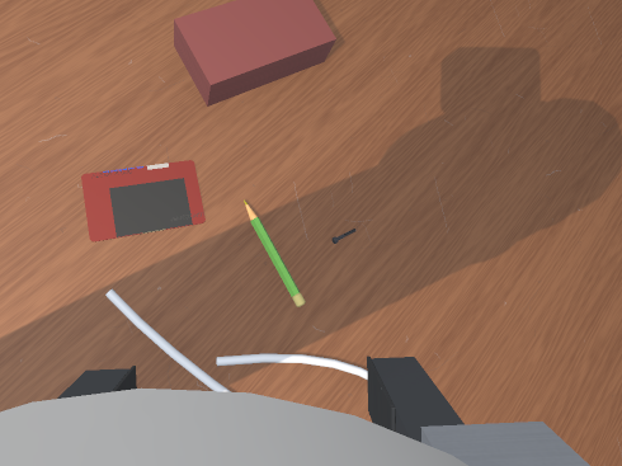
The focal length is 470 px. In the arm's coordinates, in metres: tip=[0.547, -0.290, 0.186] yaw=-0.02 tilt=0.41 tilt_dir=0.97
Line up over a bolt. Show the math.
Bolt: at (335, 239)
Spot straight below the gripper: (201, 362)
Offset right in the image ≈ 0.108 m
Offset up in the image ≈ 0.091 m
Image right, in the arm's axes = (cos(yaw), sin(yaw)) = (cos(-0.02), sin(-0.02)) = (1.000, -0.020)
Image up, in the arm's axes = (-sin(yaw), cos(yaw)) = (0.020, 1.000)
Move = offset right * image right + offset up * image up = 0.108 * (1.000, -0.020) + 0.091 * (0.020, 1.000) = (0.110, 0.089) m
New position = tip + move = (0.547, -0.290) + (0.110, 0.089) = (0.657, -0.201) m
Length of the move = sqrt(0.110^2 + 0.089^2) = 0.141 m
Lined up before the move (within 0.02 m)? 0.141 >= 0.02, so no
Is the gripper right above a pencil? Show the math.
Pencil: at (276, 258)
Spot straight below the gripper: (201, 362)
Offset right in the image ≈ 0.057 m
Offset up in the image ≈ 0.075 m
Image right, in the arm's axes = (cos(yaw), sin(yaw)) = (cos(-0.02), sin(-0.02)) = (1.000, -0.020)
Image up, in the arm's axes = (-sin(yaw), cos(yaw)) = (0.020, 1.000)
Move = offset right * image right + offset up * image up = 0.057 * (1.000, -0.020) + 0.075 * (0.020, 1.000) = (0.059, 0.074) m
New position = tip + move = (0.547, -0.290) + (0.059, 0.074) = (0.606, -0.216) m
Length of the move = sqrt(0.059^2 + 0.074^2) = 0.095 m
Lined up (within 0.02 m)? 0.095 >= 0.02, so no
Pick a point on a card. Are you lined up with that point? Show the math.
Card: at (142, 199)
Spot straight below the gripper: (201, 362)
Offset right in the image ≈ -0.046 m
Offset up in the image ≈ 0.122 m
Image right, in the arm's axes = (cos(yaw), sin(yaw)) = (cos(-0.02), sin(-0.02)) = (1.000, -0.020)
Image up, in the arm's axes = (-sin(yaw), cos(yaw)) = (0.020, 1.000)
Move = offset right * image right + offset up * image up = -0.046 * (1.000, -0.020) + 0.122 * (0.020, 1.000) = (-0.044, 0.123) m
New position = tip + move = (0.547, -0.290) + (-0.044, 0.123) = (0.503, -0.167) m
Length of the move = sqrt((-0.044)^2 + 0.123^2) = 0.131 m
Lined up (within 0.02 m)? 0.131 >= 0.02, so no
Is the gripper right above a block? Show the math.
Block: at (251, 41)
Spot straight below the gripper: (201, 362)
Offset right in the image ≈ 0.035 m
Offset up in the image ≈ 0.252 m
Image right, in the arm's axes = (cos(yaw), sin(yaw)) = (cos(-0.02), sin(-0.02)) = (1.000, -0.020)
Image up, in the arm's axes = (-sin(yaw), cos(yaw)) = (0.020, 1.000)
Move = offset right * image right + offset up * image up = 0.035 * (1.000, -0.020) + 0.252 * (0.020, 1.000) = (0.040, 0.251) m
New position = tip + move = (0.547, -0.290) + (0.040, 0.251) = (0.587, -0.039) m
Length of the move = sqrt(0.040^2 + 0.251^2) = 0.254 m
Lined up (within 0.02 m)? 0.254 >= 0.02, so no
